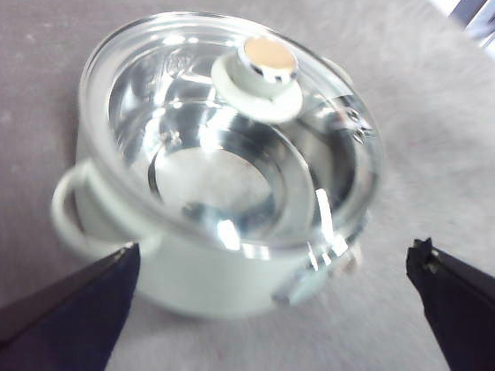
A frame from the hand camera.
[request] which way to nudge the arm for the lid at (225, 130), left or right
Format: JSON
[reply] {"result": "left"}
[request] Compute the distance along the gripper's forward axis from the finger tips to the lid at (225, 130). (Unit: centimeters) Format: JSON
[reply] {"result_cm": 30.2}
